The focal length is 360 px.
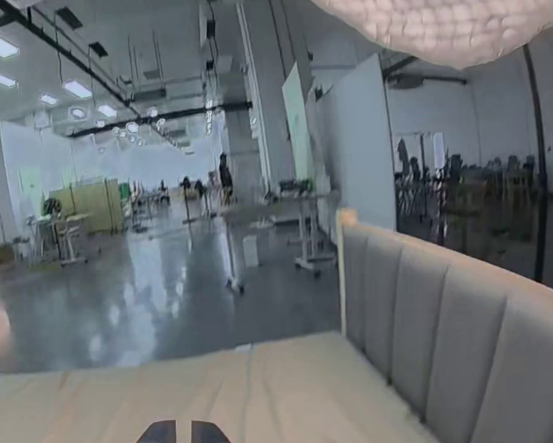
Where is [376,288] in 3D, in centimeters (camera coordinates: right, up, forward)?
(25.9, -15.9, 88.2)

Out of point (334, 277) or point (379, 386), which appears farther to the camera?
point (334, 277)

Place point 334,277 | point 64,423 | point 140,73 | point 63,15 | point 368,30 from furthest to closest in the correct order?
point 140,73 → point 63,15 → point 334,277 → point 368,30 → point 64,423

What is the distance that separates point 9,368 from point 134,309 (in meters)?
1.26

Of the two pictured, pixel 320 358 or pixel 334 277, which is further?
pixel 334 277

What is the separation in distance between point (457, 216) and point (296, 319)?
8.877 feet

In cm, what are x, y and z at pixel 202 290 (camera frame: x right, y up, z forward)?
(-70.4, -66.2, 332.2)

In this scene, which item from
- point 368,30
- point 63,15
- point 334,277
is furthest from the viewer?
point 63,15

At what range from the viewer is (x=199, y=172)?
7.44m

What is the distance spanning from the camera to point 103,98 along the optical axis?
712.4 centimetres

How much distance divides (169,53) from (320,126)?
17.642ft

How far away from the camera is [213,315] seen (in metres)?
2.67

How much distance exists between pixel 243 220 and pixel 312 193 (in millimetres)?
828

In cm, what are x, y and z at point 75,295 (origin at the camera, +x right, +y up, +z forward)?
(-223.4, -80.1, 346.3)

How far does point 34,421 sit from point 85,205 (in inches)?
269.78

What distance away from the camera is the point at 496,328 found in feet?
1.59

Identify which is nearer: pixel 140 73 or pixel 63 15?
pixel 63 15

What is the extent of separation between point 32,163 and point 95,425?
25.638 feet

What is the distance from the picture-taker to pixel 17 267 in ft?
17.28

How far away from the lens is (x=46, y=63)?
6.33 meters

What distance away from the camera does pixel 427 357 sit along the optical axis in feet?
2.18

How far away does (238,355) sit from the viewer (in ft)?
3.42

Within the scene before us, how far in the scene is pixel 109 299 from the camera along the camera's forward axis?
128.55 inches
